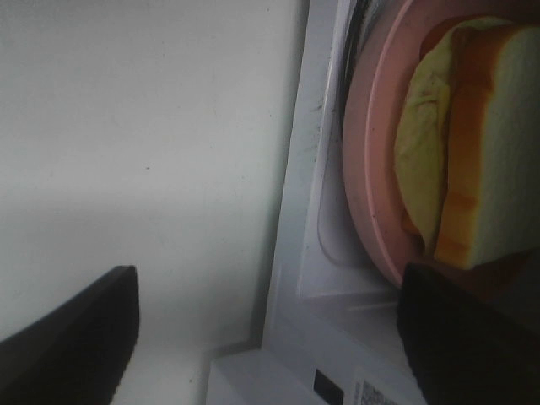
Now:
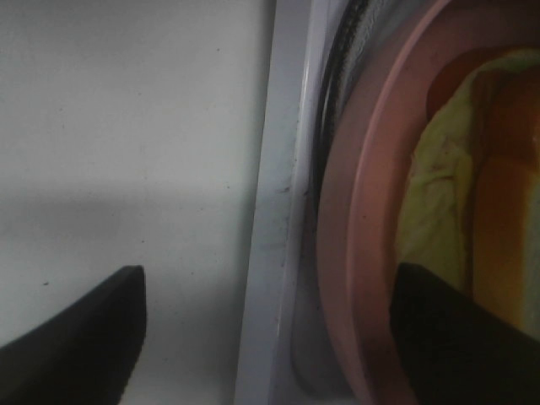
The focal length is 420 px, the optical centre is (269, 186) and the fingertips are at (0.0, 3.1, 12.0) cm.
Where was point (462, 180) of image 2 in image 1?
[442, 103]
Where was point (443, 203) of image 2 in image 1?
[429, 120]
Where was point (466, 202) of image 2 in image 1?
[444, 118]
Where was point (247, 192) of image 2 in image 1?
[286, 117]
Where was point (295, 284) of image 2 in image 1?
[322, 176]
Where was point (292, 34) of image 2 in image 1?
out of view
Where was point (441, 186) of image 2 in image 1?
[428, 107]
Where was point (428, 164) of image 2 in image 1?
[419, 90]
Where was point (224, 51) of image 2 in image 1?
[272, 11]
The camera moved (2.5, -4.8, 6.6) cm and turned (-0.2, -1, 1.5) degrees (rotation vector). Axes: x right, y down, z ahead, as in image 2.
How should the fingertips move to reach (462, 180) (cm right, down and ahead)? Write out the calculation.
Same point in image 1: (442, 103)
Lens distortion: small
Without the rotation = (442, 103) rotated by (0.2, 1, -1.5) degrees = (448, 96)
Parallax in y = 96 - 180 = -84 px
Pixels from centre = 96 - 186 = -90 px
Depth = (focal length × move down - pixels from centre × move ahead) / parallax = (420 × (-4.8) - (-90) × 6.6) / (-84) = (-2016 - (-594)) / (-84) = -1422 / (-84) = 16.9 cm
Right of the camera = (x - centre x) × depth / focal length = (462 - 269) × 16.9 / 420 = 7.8 cm
Down from the camera = (y - centre y) × depth / focal length = (180 - 186) × 16.9 / 420 = -0.2 cm
From the fingertips = (right, down, depth) - fingertips = (7.8, -0.2, 16.9) - (0.0, 3.1, 12.0) = (7.8, -3.3, 4.9) cm
If I closed now, would that point be between the fingertips? no
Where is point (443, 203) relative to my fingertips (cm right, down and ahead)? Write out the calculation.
Same point in image 1: (429, 120)
Lens distortion: small
Without the rotation = (429, 120) rotated by (0.2, 1, -1.5) degrees = (436, 114)
Parallax in y = 114 - 203 = -89 px
Pixels from centre = 114 - 186 = -72 px
Depth = (focal length × move down - pixels from centre × move ahead) / parallax = (420 × (-4.8) - (-72) × 6.6) / (-89) = (-2016 - (-475.2)) / (-89) = -1540.8 / (-89) = 17.3 cm
Right of the camera = (x - centre x) × depth / focal length = (443 - 269) × 17.3 / 420 = 7.2 cm
Down from the camera = (y - centre y) × depth / focal length = (203 - 186) × 17.3 / 420 = 0.7 cm
From the fingertips = (right, down, depth) - fingertips = (7.2, 0.7, 17.3) - (0.0, 3.1, 12.0) = (7.2, -2.4, 5.3) cm
If I closed now, would that point be between the fingertips? no
